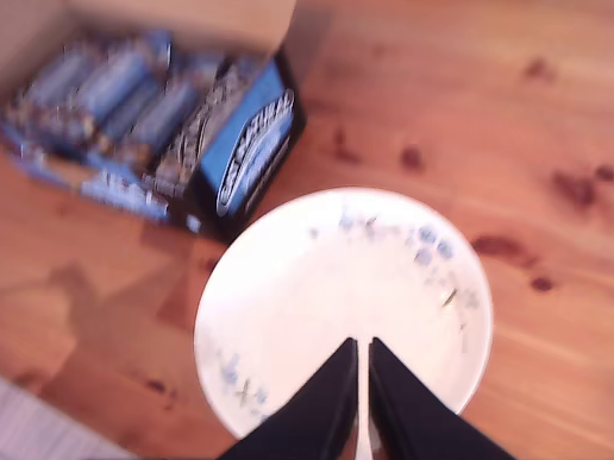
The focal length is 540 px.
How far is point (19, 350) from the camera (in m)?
0.41
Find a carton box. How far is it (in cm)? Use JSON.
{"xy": [220, 1], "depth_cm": 43.3}
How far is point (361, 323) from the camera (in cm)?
37.5
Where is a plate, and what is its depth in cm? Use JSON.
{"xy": [361, 263], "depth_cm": 39.8}
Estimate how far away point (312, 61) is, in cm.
53.5
